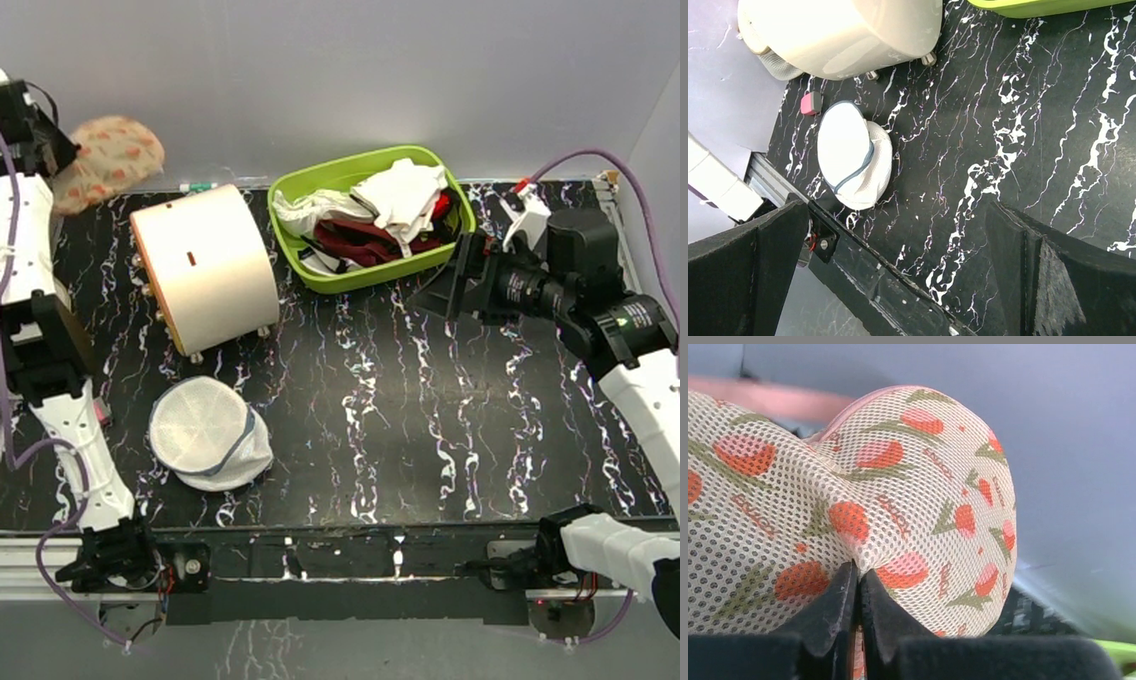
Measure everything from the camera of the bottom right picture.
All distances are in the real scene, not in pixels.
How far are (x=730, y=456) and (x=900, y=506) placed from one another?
0.075 meters

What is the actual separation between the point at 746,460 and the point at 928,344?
0.611 ft

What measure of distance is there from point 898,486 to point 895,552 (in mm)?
33

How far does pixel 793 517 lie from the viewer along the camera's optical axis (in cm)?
14.0

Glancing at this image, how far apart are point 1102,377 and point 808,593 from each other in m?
0.229

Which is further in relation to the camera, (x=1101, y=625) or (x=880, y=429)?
(x=1101, y=625)

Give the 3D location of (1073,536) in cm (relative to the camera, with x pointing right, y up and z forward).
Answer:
(17.4, -2.7, 41.7)

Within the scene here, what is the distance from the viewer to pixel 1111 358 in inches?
9.35

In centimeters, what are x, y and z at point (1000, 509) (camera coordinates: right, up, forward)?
(5.5, 0.1, 23.6)

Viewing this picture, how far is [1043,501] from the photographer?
1.258ft

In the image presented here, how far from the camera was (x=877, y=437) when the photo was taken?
186mm

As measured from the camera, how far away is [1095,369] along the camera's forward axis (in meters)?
0.246

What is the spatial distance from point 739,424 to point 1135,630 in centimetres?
59.4

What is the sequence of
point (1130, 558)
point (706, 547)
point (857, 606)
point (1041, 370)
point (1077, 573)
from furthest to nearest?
point (1077, 573) → point (1130, 558) → point (1041, 370) → point (706, 547) → point (857, 606)

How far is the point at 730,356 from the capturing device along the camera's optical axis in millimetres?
337

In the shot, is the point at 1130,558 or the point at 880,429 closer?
the point at 880,429

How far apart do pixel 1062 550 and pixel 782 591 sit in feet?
1.277

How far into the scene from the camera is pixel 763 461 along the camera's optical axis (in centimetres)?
14.2

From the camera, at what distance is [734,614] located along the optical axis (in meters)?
0.120

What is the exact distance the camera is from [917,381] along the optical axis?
0.308m

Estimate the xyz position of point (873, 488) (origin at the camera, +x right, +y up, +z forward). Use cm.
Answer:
(-1.8, 1.0, 16.2)

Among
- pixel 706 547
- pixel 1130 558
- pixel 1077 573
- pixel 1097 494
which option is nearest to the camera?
pixel 706 547

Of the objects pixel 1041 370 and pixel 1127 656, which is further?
pixel 1127 656
